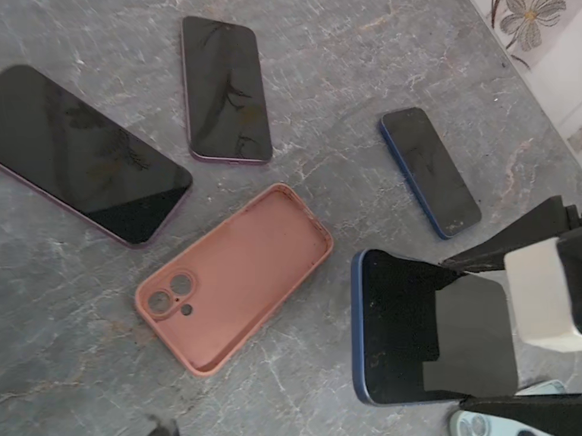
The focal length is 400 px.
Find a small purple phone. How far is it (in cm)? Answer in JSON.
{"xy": [225, 88], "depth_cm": 36.2}
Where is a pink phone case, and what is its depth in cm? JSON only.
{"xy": [237, 278], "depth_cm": 30.4}
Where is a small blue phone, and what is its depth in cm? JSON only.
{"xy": [430, 171], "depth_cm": 43.8}
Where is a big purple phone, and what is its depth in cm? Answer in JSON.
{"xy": [62, 153], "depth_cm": 27.7}
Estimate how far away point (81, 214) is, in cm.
26.9
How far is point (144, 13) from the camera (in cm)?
36.7
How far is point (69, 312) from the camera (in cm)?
25.0
